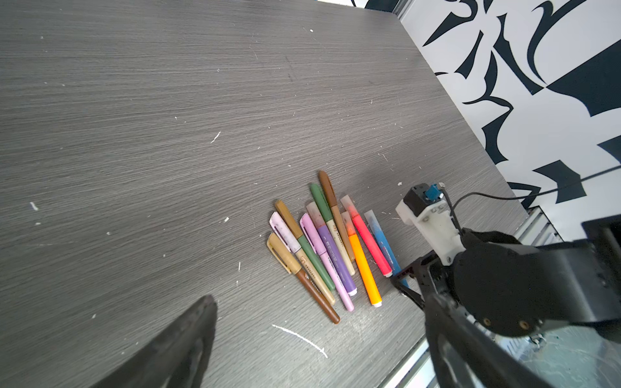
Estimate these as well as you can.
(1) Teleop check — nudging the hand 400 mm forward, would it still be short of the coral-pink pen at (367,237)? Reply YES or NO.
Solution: NO
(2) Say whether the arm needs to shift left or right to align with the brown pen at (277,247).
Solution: left
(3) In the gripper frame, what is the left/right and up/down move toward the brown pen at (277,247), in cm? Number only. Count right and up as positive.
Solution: (-5.0, -10.3)
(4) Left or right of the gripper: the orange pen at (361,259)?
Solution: right
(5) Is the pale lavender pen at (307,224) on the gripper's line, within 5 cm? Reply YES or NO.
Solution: NO
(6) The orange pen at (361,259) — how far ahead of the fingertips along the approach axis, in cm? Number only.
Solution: 17.7
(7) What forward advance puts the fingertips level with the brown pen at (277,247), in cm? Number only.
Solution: 15.4
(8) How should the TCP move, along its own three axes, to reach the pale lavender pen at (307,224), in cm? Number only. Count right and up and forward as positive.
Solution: (-1.2, -9.6, 19.0)
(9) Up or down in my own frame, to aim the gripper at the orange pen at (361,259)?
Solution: down
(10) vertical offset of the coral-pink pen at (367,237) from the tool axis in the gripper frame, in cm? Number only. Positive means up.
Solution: -13.1
